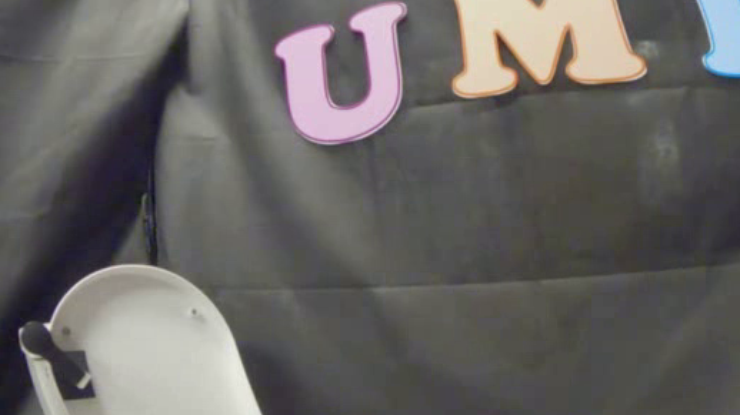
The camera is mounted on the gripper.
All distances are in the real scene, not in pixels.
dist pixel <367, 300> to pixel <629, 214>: 49.2 cm.
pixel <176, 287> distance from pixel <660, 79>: 86.2 cm.
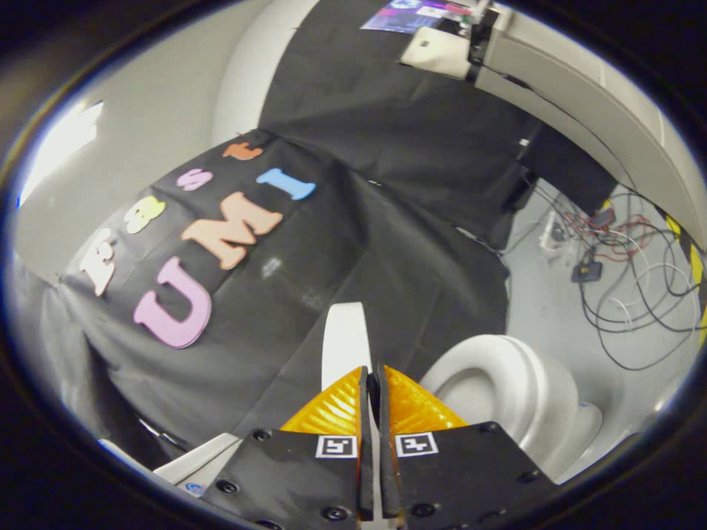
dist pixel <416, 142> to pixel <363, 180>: 33.8 cm.
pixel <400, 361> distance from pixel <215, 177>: 120.4 cm.
